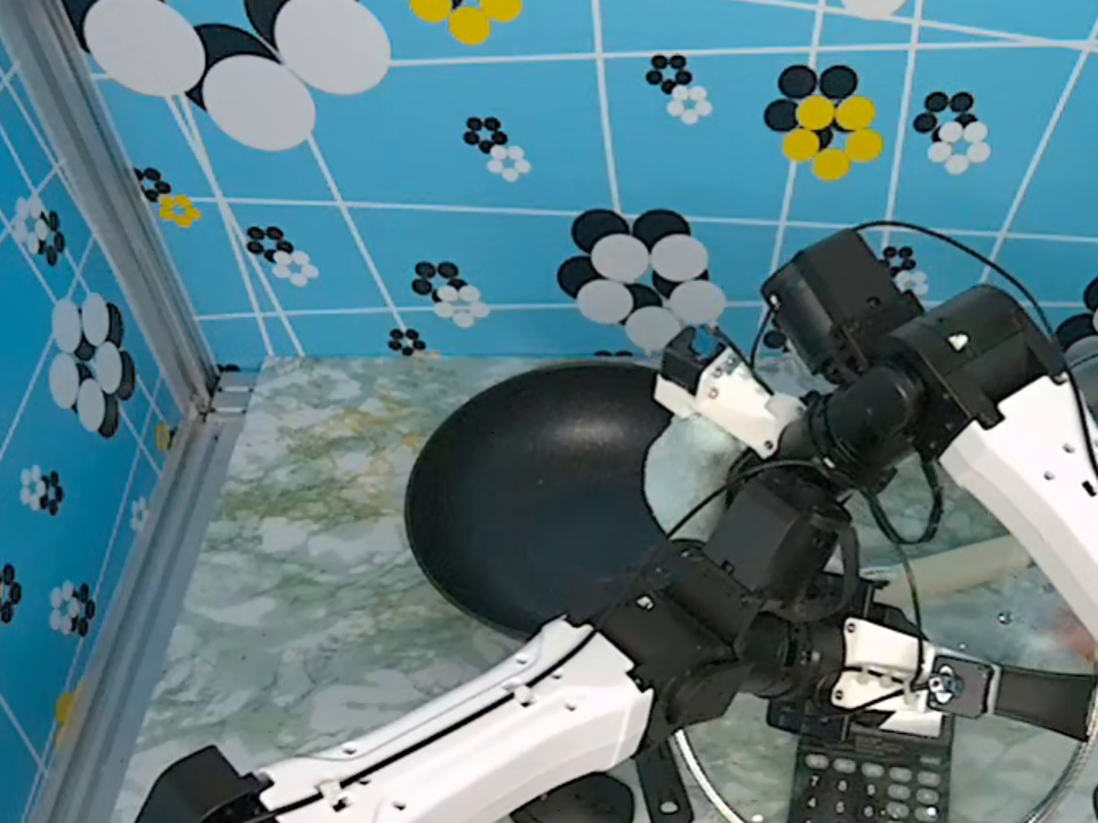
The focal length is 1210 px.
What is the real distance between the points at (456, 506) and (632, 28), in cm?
42.6
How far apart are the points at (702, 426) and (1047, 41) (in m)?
0.50
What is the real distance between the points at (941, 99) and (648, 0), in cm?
26.3
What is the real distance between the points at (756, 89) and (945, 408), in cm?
54.4
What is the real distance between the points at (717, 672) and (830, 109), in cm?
62.0
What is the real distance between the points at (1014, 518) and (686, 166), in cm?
59.9
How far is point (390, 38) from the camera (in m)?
0.99
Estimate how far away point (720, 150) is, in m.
1.07
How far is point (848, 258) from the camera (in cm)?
66.3
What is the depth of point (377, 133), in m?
1.06
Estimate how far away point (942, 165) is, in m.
1.09
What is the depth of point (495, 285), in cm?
118.8
